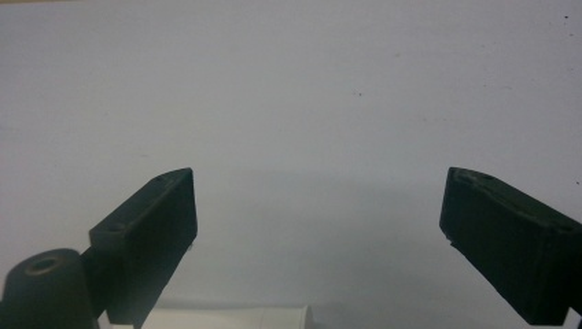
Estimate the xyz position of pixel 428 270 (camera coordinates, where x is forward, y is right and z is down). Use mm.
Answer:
(143, 67, 51)

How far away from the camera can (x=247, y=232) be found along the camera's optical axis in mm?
171

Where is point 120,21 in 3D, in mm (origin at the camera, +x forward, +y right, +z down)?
(358, -205, -175)

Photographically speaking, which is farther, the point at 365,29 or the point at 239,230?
the point at 365,29

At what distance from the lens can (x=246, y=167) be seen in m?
0.20

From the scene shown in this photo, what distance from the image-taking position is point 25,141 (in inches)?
10.08

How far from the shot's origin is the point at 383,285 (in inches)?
5.62

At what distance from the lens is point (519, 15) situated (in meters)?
0.23

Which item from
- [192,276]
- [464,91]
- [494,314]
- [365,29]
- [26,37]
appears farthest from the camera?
[26,37]

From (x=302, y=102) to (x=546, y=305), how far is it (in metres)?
0.18

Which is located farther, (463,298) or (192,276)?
(192,276)

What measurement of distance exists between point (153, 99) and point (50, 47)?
209mm

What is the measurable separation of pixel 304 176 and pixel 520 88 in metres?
0.15

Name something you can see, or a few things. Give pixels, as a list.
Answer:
- white bar (234, 317)

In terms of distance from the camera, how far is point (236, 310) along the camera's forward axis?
0.14m

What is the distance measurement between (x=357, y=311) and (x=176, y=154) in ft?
0.52

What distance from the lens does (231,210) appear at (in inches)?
7.15

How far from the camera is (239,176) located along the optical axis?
7.68 inches
